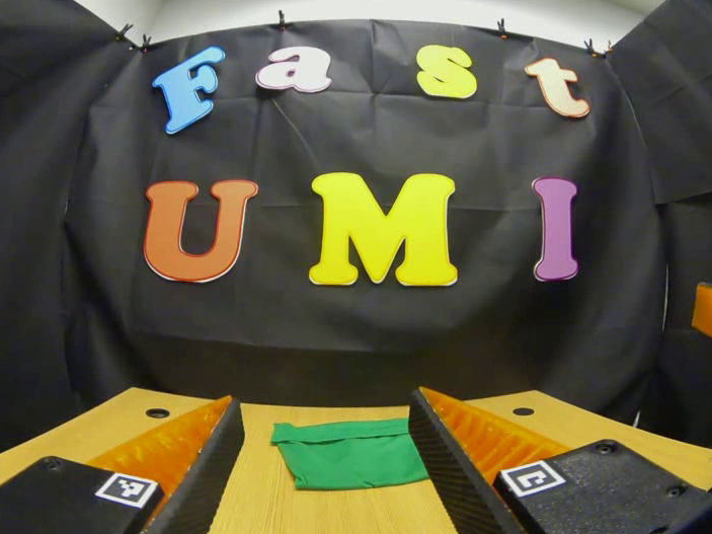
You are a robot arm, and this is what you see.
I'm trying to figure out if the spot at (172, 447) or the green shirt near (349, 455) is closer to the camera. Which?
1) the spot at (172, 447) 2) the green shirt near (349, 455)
1

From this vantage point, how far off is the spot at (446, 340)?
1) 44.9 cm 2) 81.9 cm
2

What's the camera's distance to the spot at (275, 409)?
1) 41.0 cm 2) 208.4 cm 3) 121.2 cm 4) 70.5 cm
4

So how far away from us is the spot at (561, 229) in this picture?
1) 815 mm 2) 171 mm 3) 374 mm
1

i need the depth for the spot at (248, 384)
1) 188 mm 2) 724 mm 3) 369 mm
2

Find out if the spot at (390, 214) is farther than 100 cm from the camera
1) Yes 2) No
2

